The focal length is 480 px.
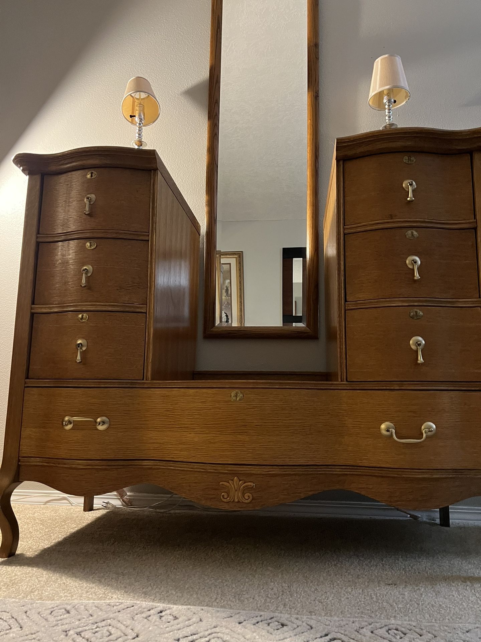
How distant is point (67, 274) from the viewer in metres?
1.21

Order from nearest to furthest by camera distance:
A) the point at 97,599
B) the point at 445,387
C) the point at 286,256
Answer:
1. the point at 97,599
2. the point at 445,387
3. the point at 286,256

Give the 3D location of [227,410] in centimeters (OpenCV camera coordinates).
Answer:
(-3, 20, 110)

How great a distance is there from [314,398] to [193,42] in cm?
157

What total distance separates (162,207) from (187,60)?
3.15 ft

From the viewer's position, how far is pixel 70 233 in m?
1.23

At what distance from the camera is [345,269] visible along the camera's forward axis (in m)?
1.17

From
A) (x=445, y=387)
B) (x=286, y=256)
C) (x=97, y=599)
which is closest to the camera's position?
(x=97, y=599)

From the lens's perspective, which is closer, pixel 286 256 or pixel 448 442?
pixel 448 442

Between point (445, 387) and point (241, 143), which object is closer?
point (445, 387)

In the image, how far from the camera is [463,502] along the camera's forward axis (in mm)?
1536

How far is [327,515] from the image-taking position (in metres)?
1.59

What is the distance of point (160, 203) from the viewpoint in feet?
4.18

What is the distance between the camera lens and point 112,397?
114 centimetres

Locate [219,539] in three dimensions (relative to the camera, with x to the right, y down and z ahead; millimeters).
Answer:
(-55, 588, 1300)

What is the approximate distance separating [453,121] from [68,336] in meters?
1.50

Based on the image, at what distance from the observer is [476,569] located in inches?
42.1

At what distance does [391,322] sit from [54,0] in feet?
6.58

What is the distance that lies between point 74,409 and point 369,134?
3.18 ft

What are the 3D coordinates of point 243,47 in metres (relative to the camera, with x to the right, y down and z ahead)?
(0.01, -1.04, 1.84)

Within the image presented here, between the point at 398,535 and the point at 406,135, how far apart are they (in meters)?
1.06

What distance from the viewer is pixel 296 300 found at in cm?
169

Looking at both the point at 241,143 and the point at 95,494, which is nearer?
the point at 95,494
